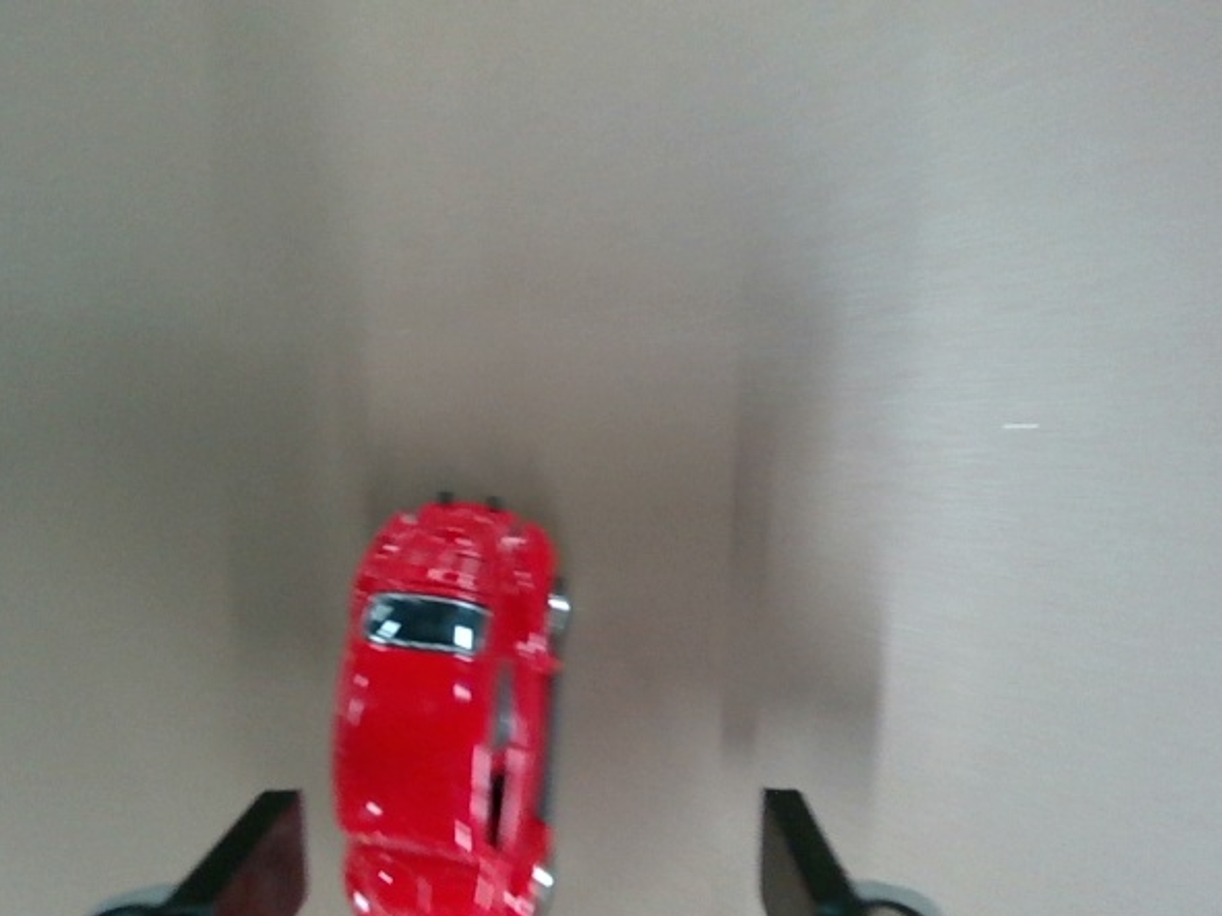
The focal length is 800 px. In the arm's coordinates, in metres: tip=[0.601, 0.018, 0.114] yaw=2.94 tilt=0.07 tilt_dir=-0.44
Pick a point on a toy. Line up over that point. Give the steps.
Toy: at (449, 726)
Spot straight below the gripper: (534, 802)
Error right in the image ≈ -0.014 m
Error up in the image ≈ 0.021 m
Image right, in the arm's axes = (cos(yaw), sin(yaw)) = (cos(2.94), sin(2.94)) = (-0.980, 0.200)
Image up, in the arm's axes = (-sin(yaw), cos(yaw)) = (-0.200, -0.980)
Move = error right × image right + error up × image up = -0.014 × (-0.980, 0.200) + 0.021 × (-0.200, -0.980) = (0.010, -0.023) m
Goal = tip + move = (0.601, 0.018) + (0.010, -0.023) = (0.611, -0.005) m
Distance to move = √(0.010² + (-0.023)²) = 0.025 m
Lined up to begin with (within 0.02 m)? 0.025 ≥ 0.02, so no
